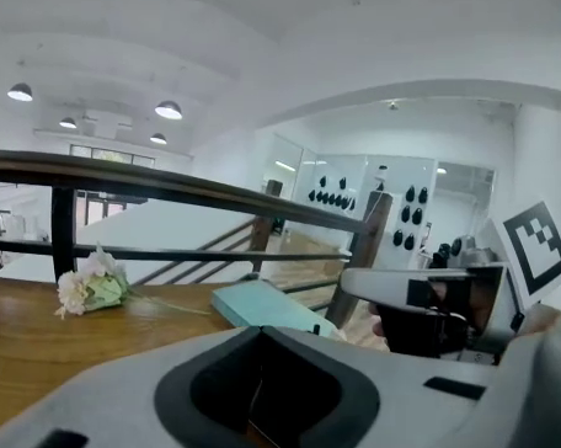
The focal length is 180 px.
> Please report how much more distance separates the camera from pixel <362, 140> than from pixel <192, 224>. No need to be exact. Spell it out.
one hundred fifty-six centimetres
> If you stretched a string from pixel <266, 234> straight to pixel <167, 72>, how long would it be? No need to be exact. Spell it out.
three hundred eighty-one centimetres
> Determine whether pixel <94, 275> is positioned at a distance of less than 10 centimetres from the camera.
no
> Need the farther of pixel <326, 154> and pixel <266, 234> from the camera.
pixel <326, 154>
